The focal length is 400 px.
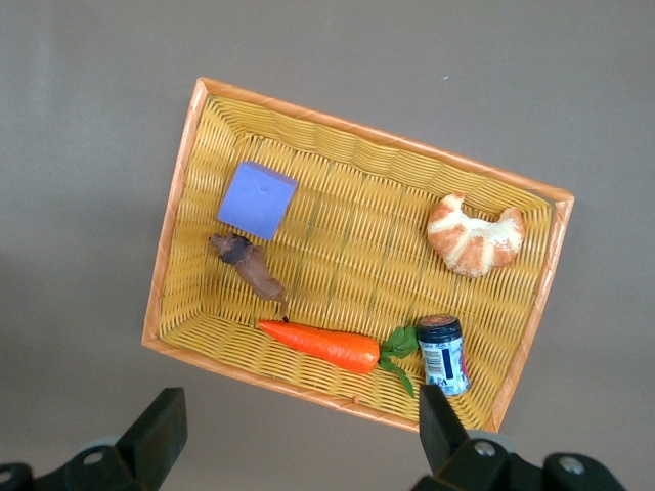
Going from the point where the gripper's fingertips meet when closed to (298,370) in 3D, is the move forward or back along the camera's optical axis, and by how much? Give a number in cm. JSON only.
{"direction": "forward", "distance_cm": 27.4}

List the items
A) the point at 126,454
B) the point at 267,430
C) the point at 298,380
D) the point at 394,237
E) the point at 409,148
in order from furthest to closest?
the point at 267,430 > the point at 394,237 > the point at 298,380 > the point at 409,148 > the point at 126,454

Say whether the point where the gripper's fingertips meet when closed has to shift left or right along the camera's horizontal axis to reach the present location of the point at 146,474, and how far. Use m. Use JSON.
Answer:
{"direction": "left", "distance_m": 0.043}

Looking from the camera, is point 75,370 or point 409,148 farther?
point 75,370

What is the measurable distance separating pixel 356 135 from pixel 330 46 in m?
0.134

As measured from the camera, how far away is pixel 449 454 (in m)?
0.112

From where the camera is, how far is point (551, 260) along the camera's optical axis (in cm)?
40.0

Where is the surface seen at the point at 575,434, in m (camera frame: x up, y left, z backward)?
(-0.229, -0.301, -0.480)

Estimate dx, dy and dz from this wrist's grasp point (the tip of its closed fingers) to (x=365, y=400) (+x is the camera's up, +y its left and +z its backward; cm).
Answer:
(-10.7, -5.0, -26.5)

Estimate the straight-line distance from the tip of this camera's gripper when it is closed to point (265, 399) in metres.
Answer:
0.353

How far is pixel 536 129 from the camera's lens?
0.448m

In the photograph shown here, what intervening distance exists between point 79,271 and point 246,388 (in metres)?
0.248

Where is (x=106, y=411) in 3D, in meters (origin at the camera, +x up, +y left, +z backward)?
(-0.207, 0.279, -0.492)

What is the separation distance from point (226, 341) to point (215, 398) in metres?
0.095

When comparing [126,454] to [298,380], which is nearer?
[126,454]

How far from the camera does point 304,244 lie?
1.516 ft

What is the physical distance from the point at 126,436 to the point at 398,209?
1.251ft

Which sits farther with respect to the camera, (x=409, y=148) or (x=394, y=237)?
(x=394, y=237)

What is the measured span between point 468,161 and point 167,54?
1.168 feet

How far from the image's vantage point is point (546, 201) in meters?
0.398

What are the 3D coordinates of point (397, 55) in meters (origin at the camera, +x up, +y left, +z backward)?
(0.216, -0.077, -0.445)

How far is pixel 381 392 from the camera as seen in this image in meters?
0.444

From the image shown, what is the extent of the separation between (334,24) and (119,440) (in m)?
0.456

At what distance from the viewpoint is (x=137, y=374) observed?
0.487 m

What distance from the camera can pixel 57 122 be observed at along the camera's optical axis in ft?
1.514

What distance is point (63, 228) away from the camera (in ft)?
1.552

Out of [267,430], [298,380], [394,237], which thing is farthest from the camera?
[267,430]
